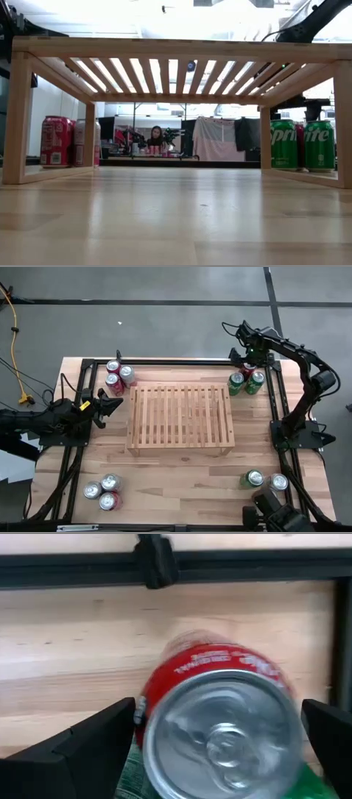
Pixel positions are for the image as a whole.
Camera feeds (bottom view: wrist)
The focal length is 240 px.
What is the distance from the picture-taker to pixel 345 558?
0.160 metres

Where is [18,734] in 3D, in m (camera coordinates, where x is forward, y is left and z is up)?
(0.209, 0.128, -0.056)

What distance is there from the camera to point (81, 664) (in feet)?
0.642

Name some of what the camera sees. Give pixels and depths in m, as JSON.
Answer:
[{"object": "red can", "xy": [216, 721], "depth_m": 0.088}]

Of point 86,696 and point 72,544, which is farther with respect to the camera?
point 86,696

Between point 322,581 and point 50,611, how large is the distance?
212 mm

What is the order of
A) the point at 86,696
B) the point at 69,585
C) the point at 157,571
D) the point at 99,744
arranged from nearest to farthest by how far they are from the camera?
the point at 99,744
the point at 157,571
the point at 69,585
the point at 86,696

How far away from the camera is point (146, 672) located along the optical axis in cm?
19.6

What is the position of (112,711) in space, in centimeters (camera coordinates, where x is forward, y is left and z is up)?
(9.1, 2.3, -1.7)

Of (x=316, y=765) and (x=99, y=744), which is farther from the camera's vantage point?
(x=316, y=765)

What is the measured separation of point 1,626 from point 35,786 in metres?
0.179

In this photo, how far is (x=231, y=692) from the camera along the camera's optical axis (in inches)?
3.41

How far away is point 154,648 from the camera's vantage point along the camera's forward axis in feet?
0.629

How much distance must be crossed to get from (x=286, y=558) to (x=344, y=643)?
0.082 m

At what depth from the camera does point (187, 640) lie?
19.0cm

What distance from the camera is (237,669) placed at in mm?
84

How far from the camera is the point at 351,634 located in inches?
6.76

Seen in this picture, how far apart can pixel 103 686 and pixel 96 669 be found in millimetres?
15
